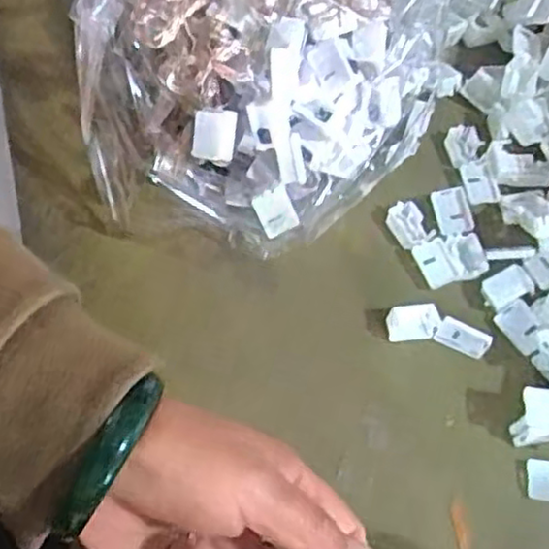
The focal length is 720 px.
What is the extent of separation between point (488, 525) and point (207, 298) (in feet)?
0.596

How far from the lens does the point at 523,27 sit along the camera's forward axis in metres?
0.485

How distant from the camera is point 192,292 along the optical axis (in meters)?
0.395

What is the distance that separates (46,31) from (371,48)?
220 mm

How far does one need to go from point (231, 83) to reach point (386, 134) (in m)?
0.108

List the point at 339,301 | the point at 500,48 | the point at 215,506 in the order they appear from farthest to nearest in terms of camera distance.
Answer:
the point at 500,48
the point at 339,301
the point at 215,506

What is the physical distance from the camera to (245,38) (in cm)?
36.4

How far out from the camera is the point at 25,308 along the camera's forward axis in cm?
26.8

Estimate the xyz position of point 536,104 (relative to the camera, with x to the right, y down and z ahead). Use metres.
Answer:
(0.167, -0.110, 0.471)

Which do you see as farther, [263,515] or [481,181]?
[481,181]

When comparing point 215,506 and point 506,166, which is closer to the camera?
point 215,506

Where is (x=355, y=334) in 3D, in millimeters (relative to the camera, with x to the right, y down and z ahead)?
(44, 33, 400)

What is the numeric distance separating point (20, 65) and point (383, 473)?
1.081 ft

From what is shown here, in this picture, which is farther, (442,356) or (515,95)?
(515,95)

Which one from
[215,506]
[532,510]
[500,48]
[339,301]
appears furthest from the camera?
[500,48]

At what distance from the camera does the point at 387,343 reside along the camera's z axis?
15.75 inches

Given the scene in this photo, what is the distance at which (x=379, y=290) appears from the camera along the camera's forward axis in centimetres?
41.4

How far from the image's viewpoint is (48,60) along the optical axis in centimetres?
45.0

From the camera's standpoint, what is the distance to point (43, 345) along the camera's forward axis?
0.262 meters

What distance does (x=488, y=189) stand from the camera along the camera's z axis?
1.477 feet

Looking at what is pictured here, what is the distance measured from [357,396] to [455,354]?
62 millimetres

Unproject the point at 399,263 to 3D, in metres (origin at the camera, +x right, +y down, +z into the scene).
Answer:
(0.072, -0.007, 0.425)

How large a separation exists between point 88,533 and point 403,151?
11.78 inches
